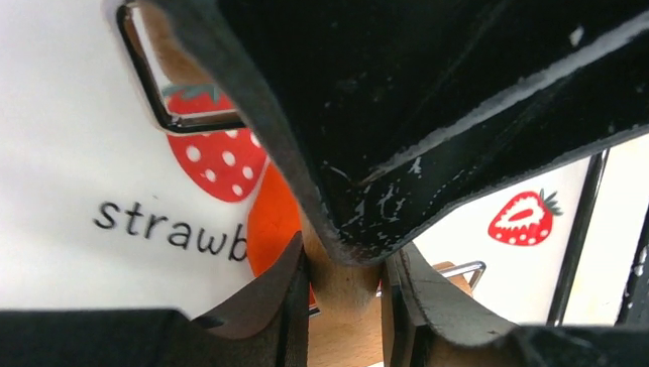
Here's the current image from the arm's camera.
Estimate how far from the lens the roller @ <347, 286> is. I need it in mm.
120 millimeters
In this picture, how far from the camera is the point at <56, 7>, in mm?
183 millimeters
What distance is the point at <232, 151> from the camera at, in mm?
200 millimeters
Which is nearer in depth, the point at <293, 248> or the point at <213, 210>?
the point at <293, 248>
